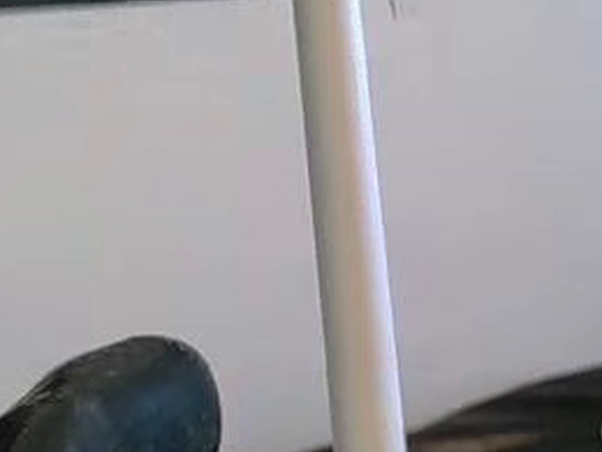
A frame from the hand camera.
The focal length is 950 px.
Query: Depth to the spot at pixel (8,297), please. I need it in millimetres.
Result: Approximately 611 millimetres.
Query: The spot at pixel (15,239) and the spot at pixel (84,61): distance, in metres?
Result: Roughly 0.121 metres in a straight line.
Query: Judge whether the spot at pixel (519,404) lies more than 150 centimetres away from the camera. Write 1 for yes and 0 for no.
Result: 0
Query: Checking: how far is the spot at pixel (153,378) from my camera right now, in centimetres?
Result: 8.7 centimetres, roughly.
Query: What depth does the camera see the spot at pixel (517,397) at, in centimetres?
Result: It's roughly 81.3 centimetres from the lens.
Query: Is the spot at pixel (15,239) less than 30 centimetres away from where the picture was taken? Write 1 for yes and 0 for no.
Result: 0
